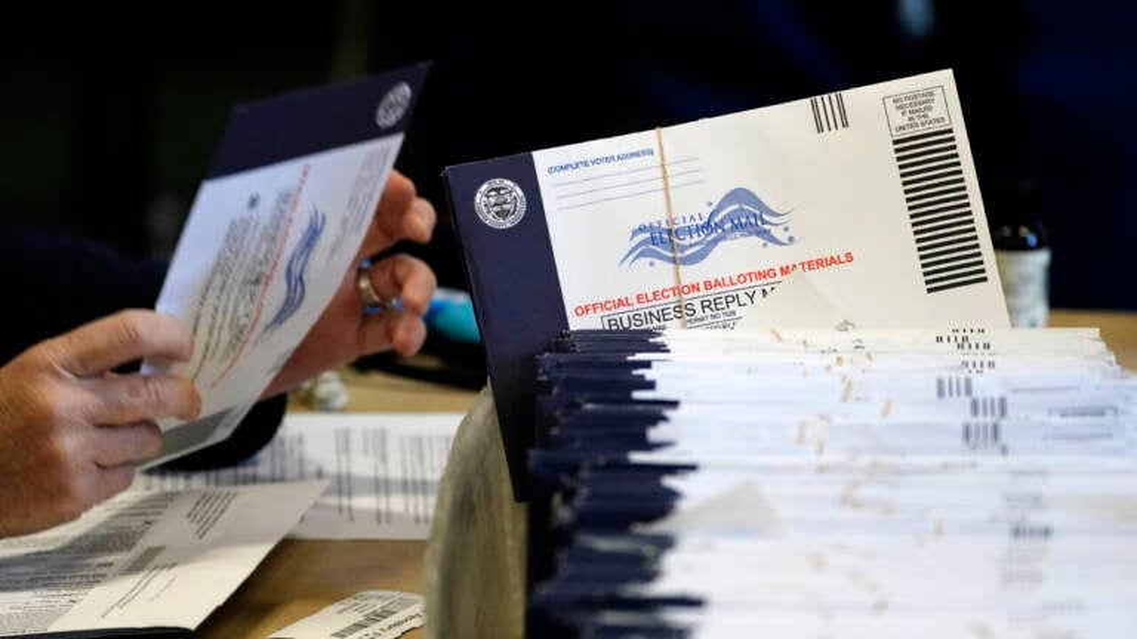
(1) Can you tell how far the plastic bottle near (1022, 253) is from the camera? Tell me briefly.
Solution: The plastic bottle near (1022, 253) sits about 1.2 m away.
